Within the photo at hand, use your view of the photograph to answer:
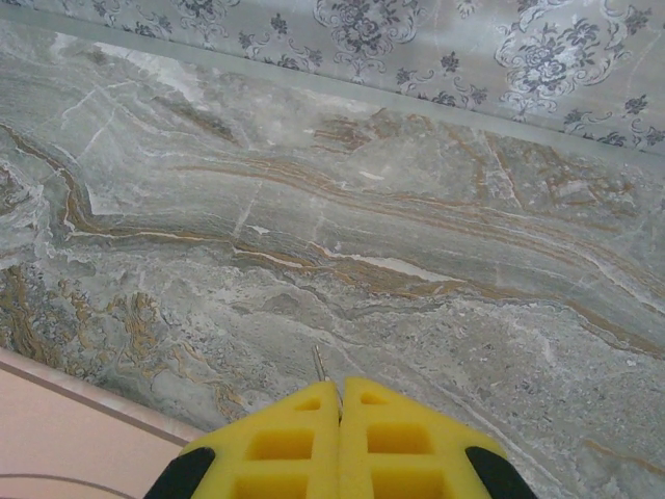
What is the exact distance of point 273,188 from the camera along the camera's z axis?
227mm

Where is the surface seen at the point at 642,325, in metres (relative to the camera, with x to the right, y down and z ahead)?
(0.151, 0.038, 0.196)

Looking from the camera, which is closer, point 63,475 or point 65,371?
point 63,475

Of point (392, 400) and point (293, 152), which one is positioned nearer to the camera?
point (392, 400)

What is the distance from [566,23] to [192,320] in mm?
252

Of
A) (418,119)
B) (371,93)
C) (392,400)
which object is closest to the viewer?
(392,400)

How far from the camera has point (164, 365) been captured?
0.593 feet

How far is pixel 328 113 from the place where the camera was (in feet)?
0.84

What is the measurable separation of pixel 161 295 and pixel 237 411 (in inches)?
2.63

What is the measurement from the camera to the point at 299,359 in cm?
18.4

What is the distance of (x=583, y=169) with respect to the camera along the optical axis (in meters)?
0.24

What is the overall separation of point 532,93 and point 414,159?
96mm

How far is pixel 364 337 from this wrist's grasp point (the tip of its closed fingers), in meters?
0.10

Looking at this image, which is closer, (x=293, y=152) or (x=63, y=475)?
(x=63, y=475)

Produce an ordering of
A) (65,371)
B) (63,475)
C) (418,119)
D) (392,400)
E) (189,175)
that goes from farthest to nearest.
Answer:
(418,119) > (189,175) > (65,371) > (63,475) > (392,400)

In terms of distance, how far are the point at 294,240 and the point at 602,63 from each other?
0.20m

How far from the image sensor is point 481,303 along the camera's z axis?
199mm

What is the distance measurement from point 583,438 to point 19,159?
12.66 inches

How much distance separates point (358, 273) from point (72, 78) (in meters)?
0.23

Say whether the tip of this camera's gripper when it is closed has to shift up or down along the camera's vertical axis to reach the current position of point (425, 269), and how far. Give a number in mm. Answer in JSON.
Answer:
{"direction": "up", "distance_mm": 25}

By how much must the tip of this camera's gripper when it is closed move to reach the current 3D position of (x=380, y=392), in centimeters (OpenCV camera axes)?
(0.9, -0.6, -0.9)

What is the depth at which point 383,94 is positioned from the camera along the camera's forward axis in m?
0.29

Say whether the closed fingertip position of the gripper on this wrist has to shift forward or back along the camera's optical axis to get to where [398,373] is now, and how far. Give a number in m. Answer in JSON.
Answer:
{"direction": "forward", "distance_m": 0.089}

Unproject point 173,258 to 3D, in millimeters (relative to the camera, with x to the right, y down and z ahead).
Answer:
(-82, 5, 205)

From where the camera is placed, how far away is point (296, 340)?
0.19 meters

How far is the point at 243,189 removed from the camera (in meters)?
0.23

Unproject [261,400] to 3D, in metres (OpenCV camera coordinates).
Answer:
(-0.032, 0.066, 0.175)
